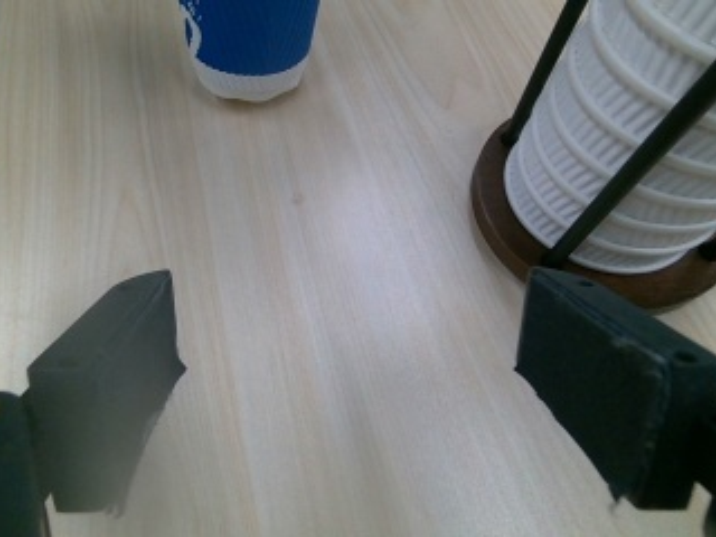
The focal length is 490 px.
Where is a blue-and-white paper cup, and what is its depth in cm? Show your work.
Pixel: (249, 36)
Edge pixels: (191, 51), (307, 51)
Size in pixels = 307 - 191 = 116 px
Actual size ≈ 5.5 cm
Distance = focal length × actual size / size in pixels = 490 × 5.5 / 116 = 23.2 cm
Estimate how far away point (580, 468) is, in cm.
17.0
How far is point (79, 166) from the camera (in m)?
0.239
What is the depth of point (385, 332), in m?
0.195
